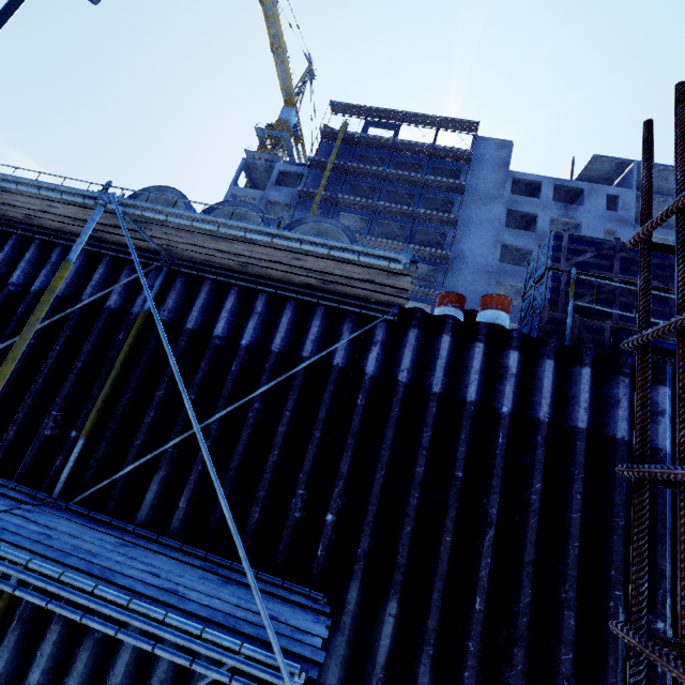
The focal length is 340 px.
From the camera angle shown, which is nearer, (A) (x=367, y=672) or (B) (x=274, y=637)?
(B) (x=274, y=637)

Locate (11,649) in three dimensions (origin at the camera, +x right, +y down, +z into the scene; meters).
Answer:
(-4.17, 3.86, 4.31)

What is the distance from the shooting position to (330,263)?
454 cm

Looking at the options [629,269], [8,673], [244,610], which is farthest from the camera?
[629,269]

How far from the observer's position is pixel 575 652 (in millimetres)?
3992

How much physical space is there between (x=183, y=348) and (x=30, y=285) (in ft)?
11.1

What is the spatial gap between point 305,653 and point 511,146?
4431cm

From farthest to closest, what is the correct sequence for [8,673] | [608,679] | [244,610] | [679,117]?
[8,673], [608,679], [244,610], [679,117]

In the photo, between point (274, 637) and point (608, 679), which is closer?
point (274, 637)

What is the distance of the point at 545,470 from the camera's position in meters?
4.59

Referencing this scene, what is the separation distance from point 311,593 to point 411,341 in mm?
3535

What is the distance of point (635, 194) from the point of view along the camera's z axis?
109 ft

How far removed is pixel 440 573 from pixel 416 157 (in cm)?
3977

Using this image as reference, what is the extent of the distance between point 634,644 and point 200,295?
596 cm

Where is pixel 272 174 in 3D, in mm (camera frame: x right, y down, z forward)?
(-7567, -18080, 36969)

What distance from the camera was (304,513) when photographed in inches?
183

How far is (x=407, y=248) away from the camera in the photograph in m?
31.8

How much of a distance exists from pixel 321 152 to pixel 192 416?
4036 cm

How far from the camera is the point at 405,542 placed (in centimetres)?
439

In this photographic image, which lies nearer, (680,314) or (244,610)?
(680,314)

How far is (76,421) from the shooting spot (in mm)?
5246

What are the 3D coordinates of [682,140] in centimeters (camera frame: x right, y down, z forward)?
(113, -67, 113)

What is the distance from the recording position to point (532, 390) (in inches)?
196
